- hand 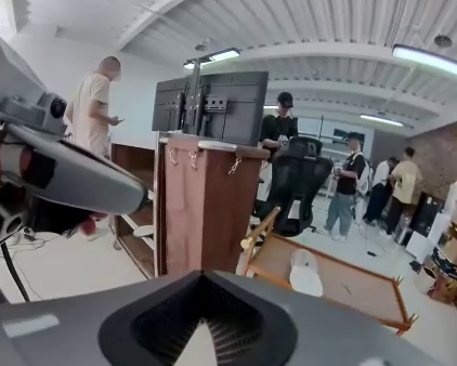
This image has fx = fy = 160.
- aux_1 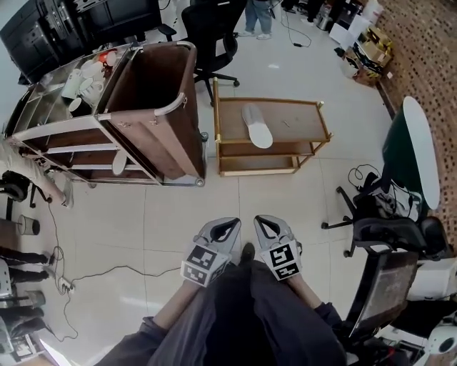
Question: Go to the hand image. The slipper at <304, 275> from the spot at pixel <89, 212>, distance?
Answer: 65 centimeters.

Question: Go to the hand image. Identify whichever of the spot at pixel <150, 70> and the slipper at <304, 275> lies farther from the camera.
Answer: The spot at pixel <150, 70>.

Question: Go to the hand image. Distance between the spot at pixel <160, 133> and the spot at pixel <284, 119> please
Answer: 154 centimeters.

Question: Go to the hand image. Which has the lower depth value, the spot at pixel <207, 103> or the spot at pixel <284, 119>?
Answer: The spot at pixel <207, 103>.

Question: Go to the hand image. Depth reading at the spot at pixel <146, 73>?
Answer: 273 centimeters.

